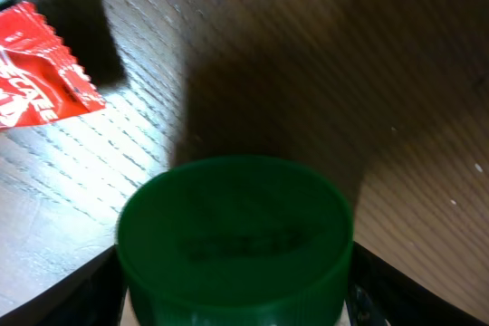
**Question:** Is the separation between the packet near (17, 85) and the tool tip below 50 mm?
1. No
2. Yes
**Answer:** 1

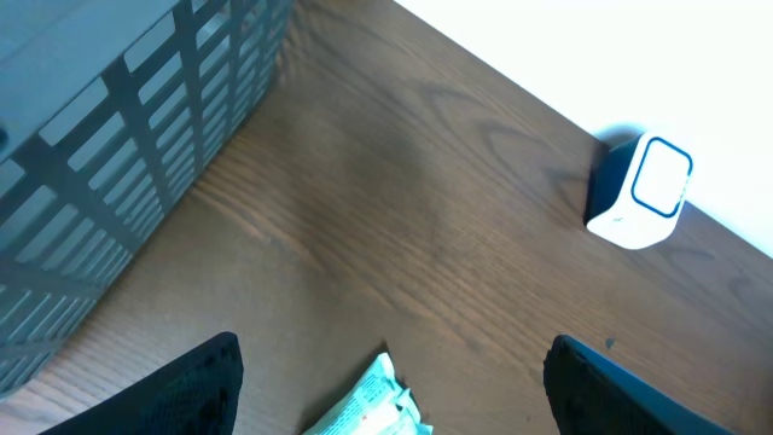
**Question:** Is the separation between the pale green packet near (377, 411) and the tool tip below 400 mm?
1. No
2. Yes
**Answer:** 2

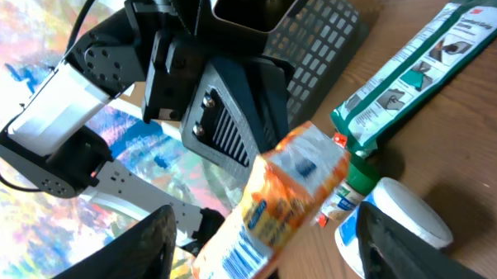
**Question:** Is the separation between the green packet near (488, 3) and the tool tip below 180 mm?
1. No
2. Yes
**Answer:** 1

